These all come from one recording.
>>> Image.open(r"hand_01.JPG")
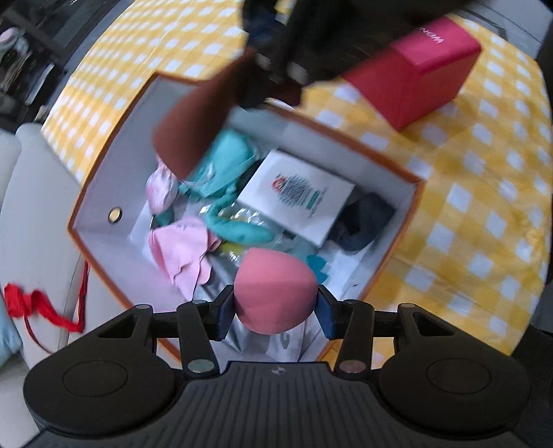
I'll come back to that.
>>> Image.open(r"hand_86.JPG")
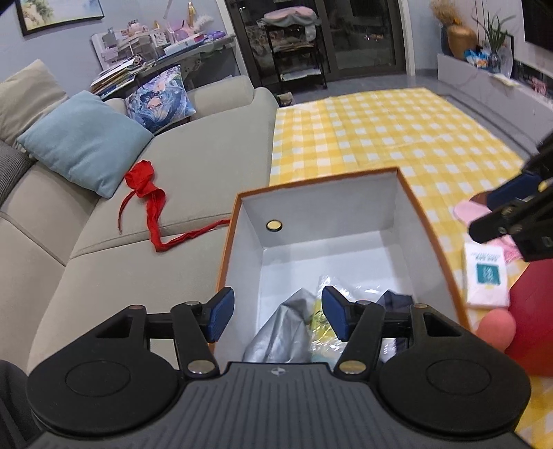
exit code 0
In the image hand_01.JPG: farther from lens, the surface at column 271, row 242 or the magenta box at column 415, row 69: the surface at column 271, row 242
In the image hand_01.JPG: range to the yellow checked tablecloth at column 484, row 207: 23 centimeters
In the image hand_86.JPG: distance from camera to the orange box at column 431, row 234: 22 centimeters
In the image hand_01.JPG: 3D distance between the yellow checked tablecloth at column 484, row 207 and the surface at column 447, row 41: 19 centimeters
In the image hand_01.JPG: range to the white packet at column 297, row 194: 23 centimeters
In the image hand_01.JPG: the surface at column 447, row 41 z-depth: 15 centimeters
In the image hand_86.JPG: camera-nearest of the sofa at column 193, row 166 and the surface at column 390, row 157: the surface at column 390, row 157
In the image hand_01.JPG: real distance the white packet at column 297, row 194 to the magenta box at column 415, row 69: 15 centimeters
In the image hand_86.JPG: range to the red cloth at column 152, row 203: 54 centimeters
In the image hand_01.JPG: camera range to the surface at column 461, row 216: 23 centimeters
